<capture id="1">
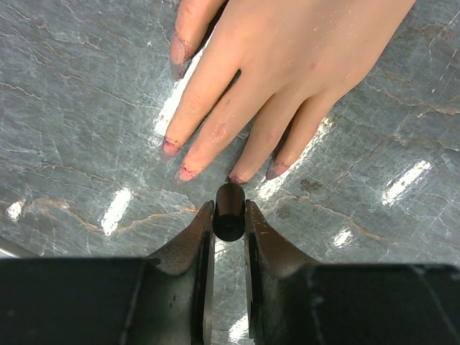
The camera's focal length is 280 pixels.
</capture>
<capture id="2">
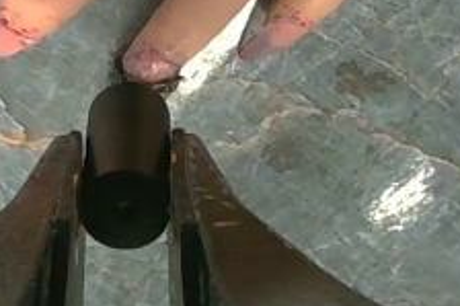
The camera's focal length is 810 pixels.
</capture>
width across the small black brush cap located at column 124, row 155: 14 millimeters
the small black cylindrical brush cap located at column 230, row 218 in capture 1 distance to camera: 132 millimeters
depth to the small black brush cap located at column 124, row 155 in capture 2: 132 millimeters
